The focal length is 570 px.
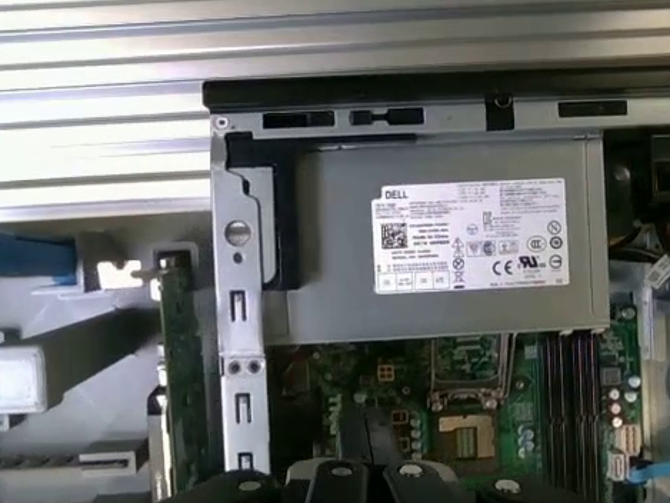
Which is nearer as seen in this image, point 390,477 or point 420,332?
point 390,477

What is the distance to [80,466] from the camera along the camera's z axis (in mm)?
353

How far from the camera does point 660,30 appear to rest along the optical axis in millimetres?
382

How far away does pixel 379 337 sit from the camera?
0.736 ft

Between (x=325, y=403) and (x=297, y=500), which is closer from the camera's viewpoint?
(x=297, y=500)

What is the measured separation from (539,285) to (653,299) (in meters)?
0.200

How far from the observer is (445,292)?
22.5cm

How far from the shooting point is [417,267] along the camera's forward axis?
22.4 cm

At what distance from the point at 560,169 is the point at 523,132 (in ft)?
0.075

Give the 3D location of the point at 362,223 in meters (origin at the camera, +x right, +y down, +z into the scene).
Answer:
(0.011, -0.011, 0.224)

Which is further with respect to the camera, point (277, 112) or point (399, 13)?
point (399, 13)

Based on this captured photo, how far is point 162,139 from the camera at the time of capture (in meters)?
0.375

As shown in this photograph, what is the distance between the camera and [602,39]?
1.251 feet

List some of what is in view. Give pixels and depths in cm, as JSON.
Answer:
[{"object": "grey power supply", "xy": [439, 242], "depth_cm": 22.5}, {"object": "ram", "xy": [183, 379], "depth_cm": 31.2}, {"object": "grey holder", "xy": [80, 375], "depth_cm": 27.9}]

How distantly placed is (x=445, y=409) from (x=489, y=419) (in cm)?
3.0

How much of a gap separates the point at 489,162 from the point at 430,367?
0.590 ft

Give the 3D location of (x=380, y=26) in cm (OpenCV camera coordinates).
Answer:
(3.0, -15.0, 37.8)

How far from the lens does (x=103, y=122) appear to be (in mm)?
374
